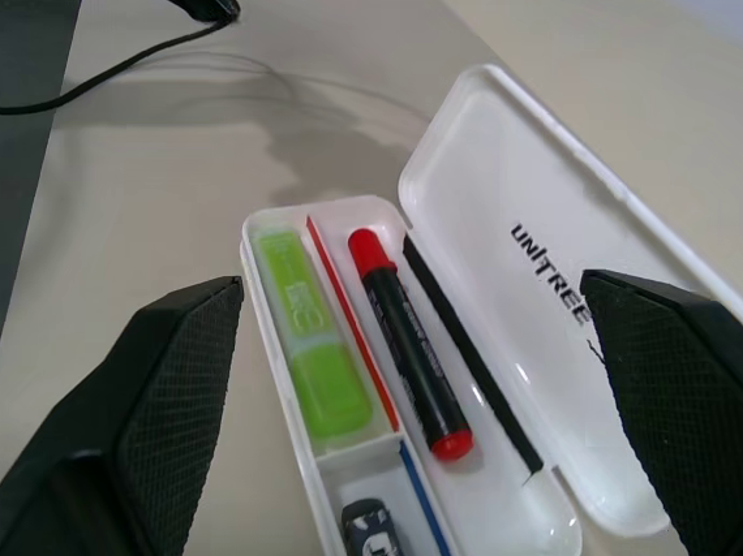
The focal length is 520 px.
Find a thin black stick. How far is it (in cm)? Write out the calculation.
Location: (469, 352)
Opposite edges: (404, 242), (537, 470)
Size in pixels = sqrt((537 - 404)^2 + (470 - 242)^2) = 264 px
Physical size: about 13.1 cm
Depth = focal length * physical size / size in pixels = 520 * 13.1 / 264 = 25.8 cm
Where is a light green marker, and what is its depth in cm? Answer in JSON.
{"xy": [306, 341], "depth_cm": 22.6}
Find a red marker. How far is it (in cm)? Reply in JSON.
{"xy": [408, 341], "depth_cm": 23.4}
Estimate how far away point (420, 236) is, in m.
0.28
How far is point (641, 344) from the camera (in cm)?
8.1
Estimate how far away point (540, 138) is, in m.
0.21
